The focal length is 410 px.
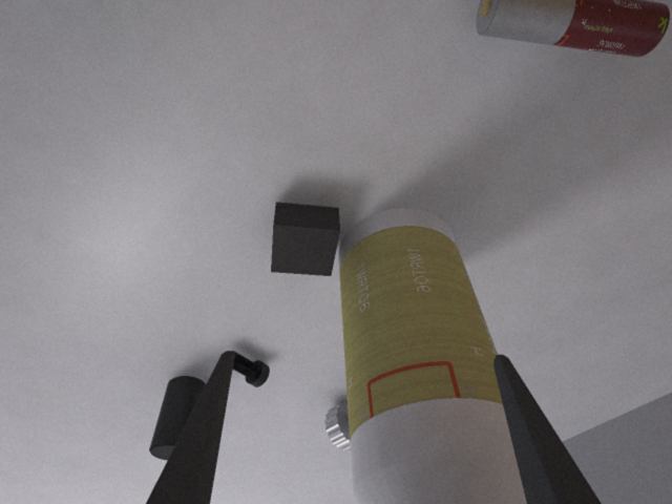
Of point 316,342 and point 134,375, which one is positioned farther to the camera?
point 134,375

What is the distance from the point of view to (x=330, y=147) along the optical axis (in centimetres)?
19.5

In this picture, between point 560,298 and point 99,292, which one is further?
point 560,298

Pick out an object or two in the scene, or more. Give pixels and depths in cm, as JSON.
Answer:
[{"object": "bolt", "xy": [251, 370], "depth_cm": 30.5}, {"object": "battery", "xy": [578, 23], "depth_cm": 14.5}, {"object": "cylinder", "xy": [174, 414], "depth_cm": 30.6}, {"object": "block", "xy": [305, 238], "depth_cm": 20.9}, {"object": "bottle", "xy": [420, 370], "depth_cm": 15.1}]

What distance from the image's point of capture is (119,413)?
1.214 feet

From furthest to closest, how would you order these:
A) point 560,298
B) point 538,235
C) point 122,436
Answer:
point 122,436 > point 560,298 > point 538,235

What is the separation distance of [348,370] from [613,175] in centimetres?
16.9

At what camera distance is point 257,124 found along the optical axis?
0.185 m

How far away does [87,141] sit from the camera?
18.8 centimetres

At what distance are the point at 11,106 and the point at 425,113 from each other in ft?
0.591

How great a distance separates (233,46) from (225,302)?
0.528 ft

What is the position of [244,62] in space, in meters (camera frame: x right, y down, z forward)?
(-0.037, -0.077, 0.167)

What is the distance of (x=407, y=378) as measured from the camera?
15.1 cm

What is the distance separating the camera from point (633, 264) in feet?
0.851

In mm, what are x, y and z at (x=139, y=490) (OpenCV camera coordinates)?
(-248, 300, 514)

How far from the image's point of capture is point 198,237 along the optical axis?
0.230 m

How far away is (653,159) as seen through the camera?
0.206m

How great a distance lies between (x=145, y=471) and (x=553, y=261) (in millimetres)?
484
